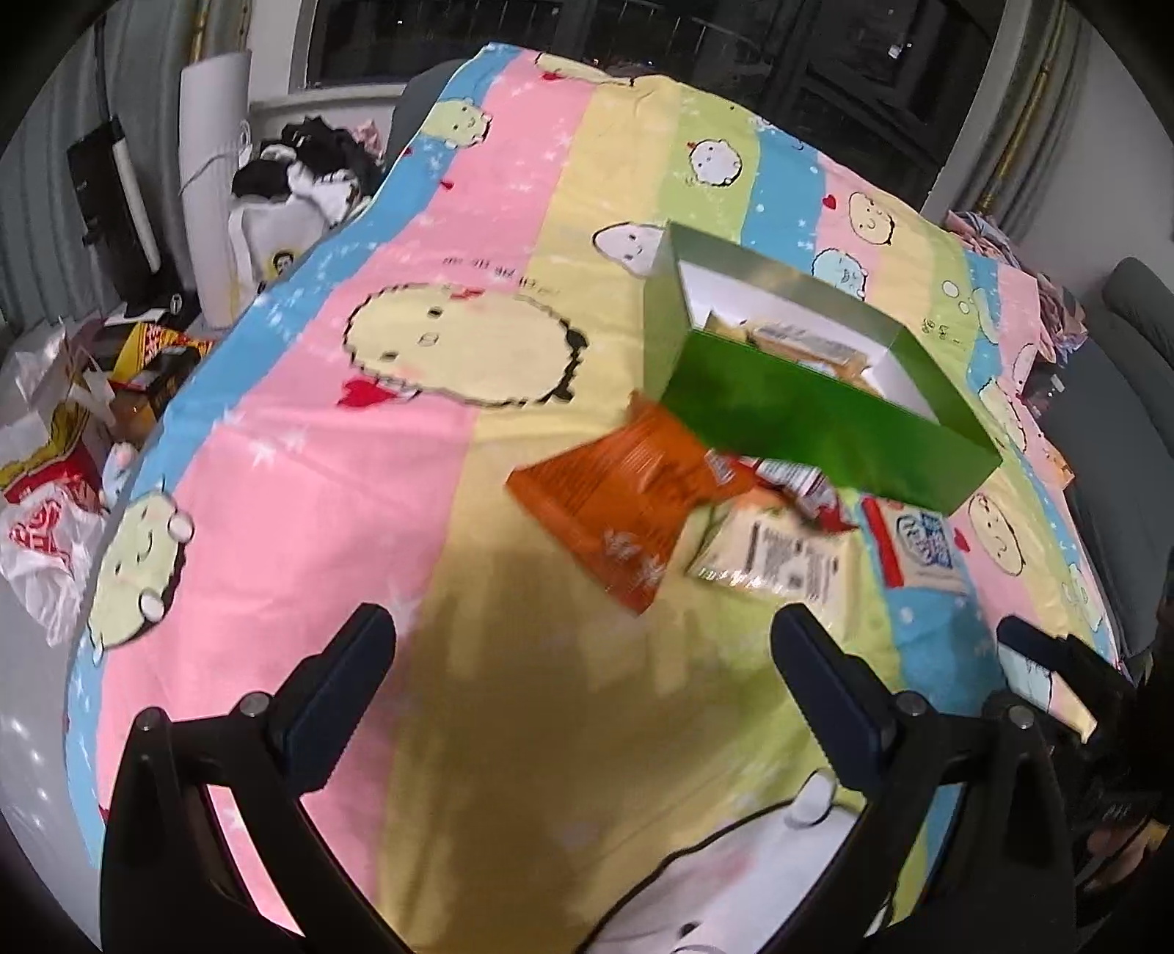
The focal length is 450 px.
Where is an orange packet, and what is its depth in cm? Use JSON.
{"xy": [617, 498], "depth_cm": 17.6}
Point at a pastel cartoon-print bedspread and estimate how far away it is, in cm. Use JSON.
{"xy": [544, 743], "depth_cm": 13.3}
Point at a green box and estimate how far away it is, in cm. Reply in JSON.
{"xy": [752, 402], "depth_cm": 22.0}
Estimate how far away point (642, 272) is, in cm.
38.9
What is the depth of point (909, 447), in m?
0.226
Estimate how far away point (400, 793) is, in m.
0.108
